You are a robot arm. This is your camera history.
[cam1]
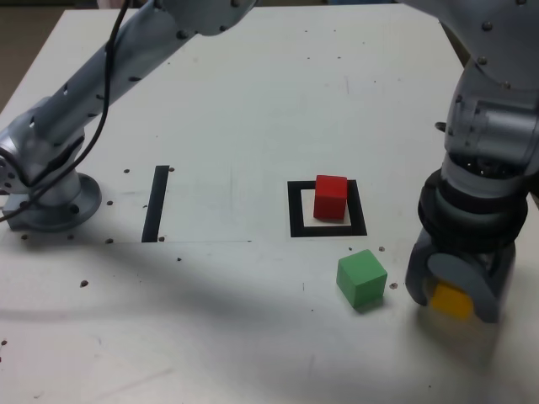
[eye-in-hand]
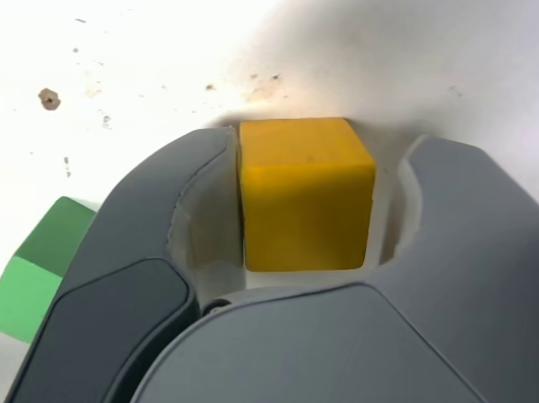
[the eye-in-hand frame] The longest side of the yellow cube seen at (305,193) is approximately 5.4 centimeters.
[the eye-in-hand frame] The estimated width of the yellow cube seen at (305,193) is 3.8 centimeters.
